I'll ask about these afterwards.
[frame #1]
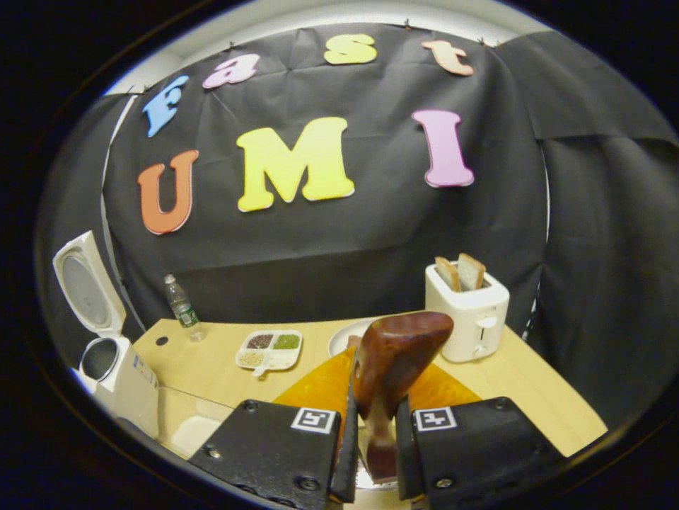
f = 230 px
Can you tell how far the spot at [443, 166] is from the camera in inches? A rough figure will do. 23 inches
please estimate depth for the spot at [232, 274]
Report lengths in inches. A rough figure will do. 26 inches
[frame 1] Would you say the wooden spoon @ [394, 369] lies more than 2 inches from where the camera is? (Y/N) Y
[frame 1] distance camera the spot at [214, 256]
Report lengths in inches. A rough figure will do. 26 inches
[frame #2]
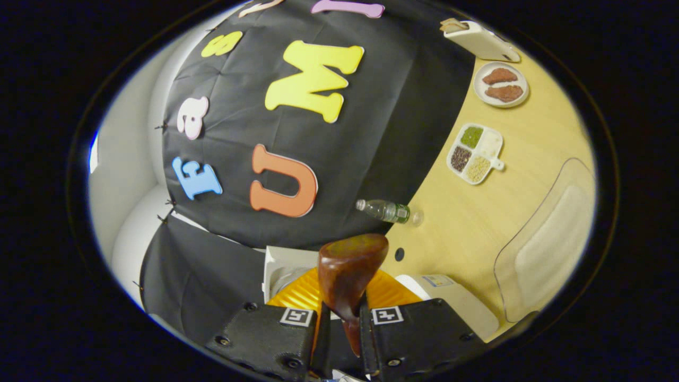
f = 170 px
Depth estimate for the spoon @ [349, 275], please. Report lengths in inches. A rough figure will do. 3 inches
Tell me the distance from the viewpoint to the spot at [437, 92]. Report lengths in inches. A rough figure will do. 17 inches
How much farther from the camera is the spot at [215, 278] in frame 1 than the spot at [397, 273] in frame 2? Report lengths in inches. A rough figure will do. 5 inches
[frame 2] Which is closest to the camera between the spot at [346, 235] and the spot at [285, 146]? The spot at [285, 146]
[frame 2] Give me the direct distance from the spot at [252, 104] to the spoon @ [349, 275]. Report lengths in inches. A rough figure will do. 27 inches
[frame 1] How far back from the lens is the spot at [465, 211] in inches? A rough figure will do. 24 inches
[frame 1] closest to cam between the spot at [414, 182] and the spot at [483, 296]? The spot at [483, 296]
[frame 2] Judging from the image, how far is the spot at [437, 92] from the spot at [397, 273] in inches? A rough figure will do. 30 inches
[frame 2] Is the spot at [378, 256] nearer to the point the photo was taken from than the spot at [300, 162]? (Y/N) Y
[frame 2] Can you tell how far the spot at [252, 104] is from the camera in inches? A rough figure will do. 20 inches
